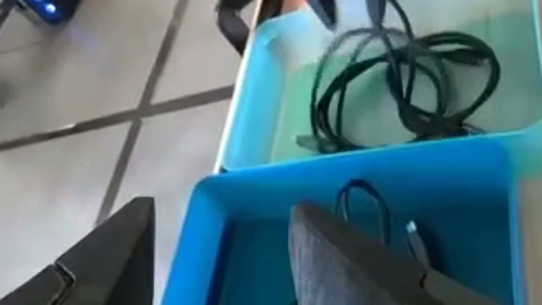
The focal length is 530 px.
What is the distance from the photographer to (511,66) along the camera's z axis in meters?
0.470

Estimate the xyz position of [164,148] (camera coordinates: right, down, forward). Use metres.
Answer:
(-0.446, -0.017, 2.172)

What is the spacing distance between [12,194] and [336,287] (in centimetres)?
291.1

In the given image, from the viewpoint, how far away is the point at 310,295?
9.7cm

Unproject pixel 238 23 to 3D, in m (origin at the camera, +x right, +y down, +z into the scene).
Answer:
(-0.045, -0.170, 0.699)

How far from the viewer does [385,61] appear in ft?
1.730

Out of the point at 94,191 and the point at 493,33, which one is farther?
the point at 94,191

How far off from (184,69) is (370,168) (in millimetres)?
2103

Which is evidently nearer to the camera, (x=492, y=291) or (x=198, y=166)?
(x=492, y=291)

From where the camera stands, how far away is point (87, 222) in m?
2.157

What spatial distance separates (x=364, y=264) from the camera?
79mm

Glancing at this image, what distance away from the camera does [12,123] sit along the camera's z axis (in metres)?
3.135

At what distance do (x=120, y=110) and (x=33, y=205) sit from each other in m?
0.633

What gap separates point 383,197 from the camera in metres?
0.438

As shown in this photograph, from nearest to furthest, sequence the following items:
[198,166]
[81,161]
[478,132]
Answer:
[478,132]
[198,166]
[81,161]

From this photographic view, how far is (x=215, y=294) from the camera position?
0.476 metres

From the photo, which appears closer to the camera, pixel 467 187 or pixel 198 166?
pixel 467 187

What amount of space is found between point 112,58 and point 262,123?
2551 millimetres

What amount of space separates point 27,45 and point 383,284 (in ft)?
13.721

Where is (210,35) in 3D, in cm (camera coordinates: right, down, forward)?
(-29.0, -55.2, 247.8)

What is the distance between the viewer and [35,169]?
266.0cm

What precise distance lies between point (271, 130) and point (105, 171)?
1.894m

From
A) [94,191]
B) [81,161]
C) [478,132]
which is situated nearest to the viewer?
[478,132]
